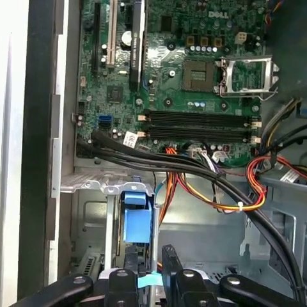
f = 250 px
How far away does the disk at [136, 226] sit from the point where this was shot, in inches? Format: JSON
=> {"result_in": 8}
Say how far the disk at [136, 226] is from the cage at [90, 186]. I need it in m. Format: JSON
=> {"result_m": 0.05}
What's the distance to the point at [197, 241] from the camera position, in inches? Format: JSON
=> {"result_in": 14}
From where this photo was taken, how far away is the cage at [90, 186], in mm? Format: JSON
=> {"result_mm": 195}
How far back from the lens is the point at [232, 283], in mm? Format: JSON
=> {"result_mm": 106}
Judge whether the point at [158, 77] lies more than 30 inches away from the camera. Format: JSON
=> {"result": false}
